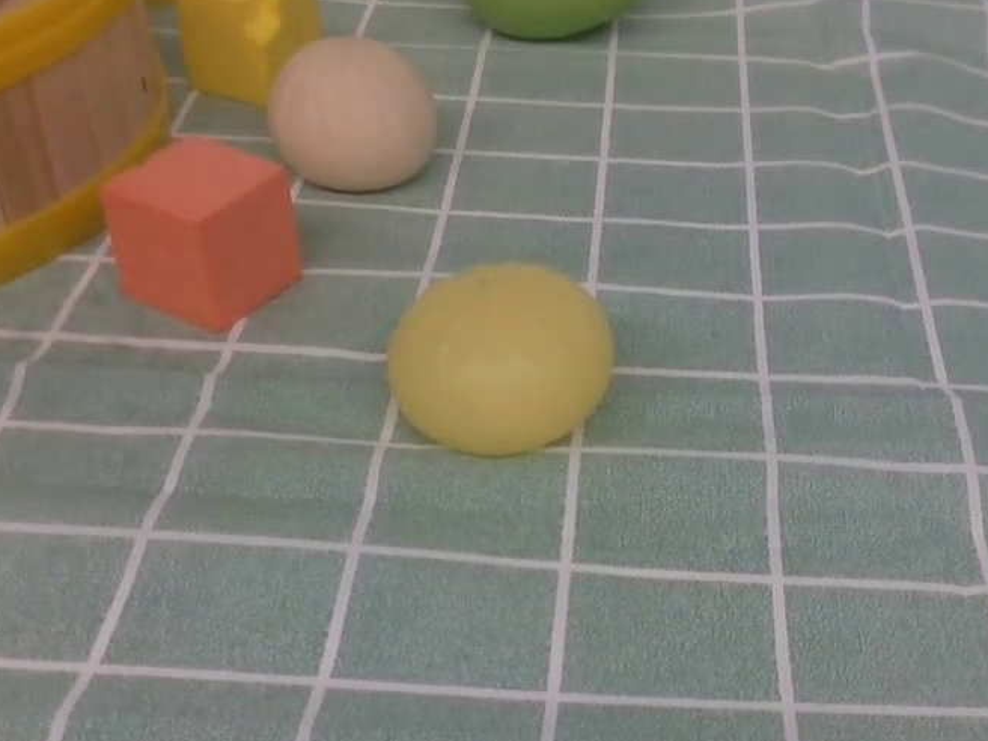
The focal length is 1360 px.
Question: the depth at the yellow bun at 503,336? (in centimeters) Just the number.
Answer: 29.8

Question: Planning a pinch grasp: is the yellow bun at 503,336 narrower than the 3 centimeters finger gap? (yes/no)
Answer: no

